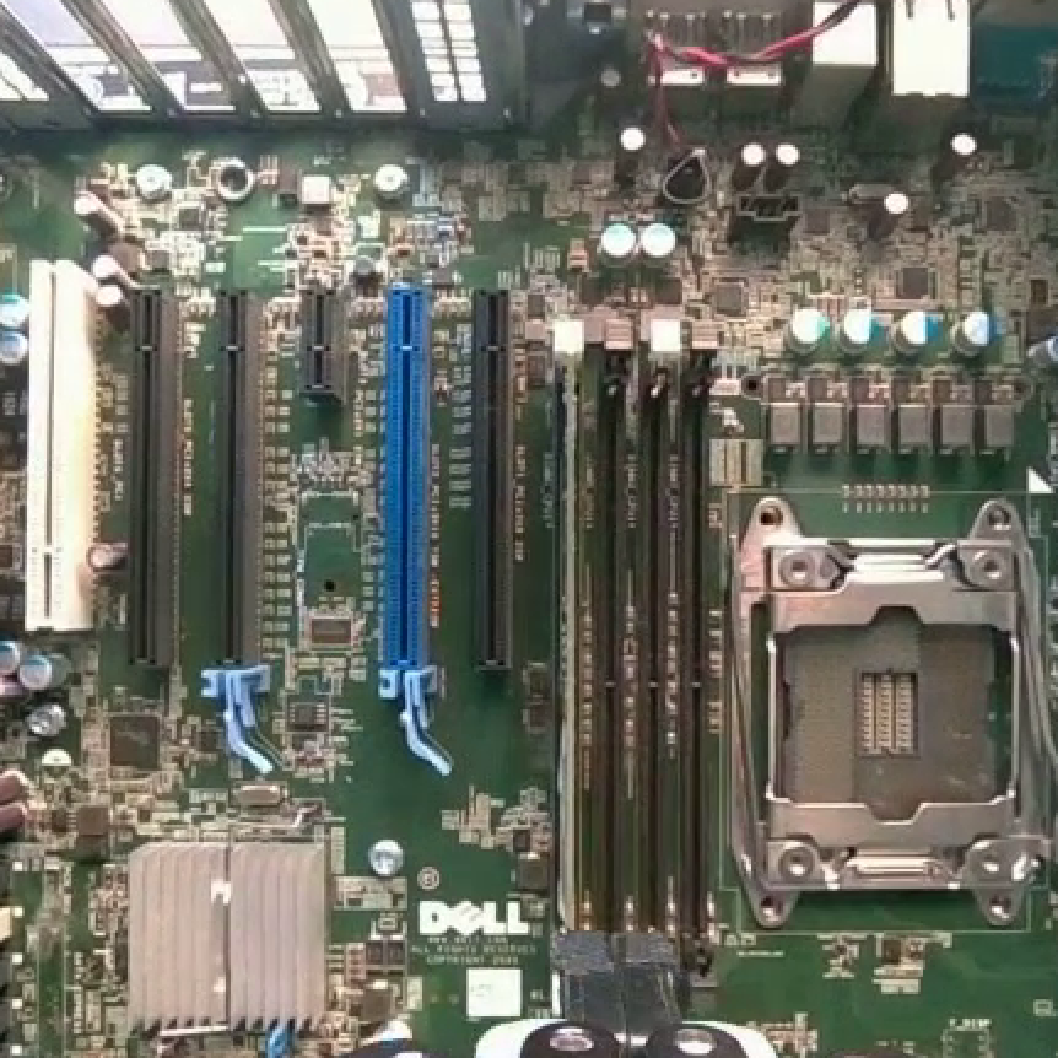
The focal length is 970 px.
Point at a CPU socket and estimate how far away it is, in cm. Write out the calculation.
Position in the image: (889, 710)
Endpoints: (888, 542), (892, 890)
Apparent size = sqrt((892 - 888)^2 + (890 - 542)^2) = 348 px
Real size ≈ 8.4 cm
Depth = focal length * real size / apparent size = 970 * 8.4 / 348 = 23.4 cm
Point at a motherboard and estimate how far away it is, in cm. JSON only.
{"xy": [681, 529], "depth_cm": 23.5}
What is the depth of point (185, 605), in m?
0.236
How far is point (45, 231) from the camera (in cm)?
23.7
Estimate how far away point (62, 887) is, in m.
0.234
